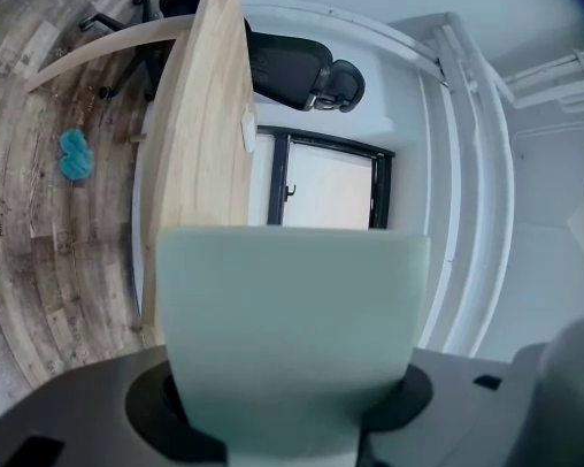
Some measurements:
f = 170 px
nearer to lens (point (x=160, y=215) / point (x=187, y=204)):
Point (x=160, y=215).
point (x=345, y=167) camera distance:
128 cm.
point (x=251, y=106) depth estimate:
59 cm.
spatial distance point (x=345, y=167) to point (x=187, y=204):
129 cm.
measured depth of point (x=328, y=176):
127 cm.
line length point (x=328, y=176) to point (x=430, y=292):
112 cm.
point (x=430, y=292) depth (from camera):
103 cm.
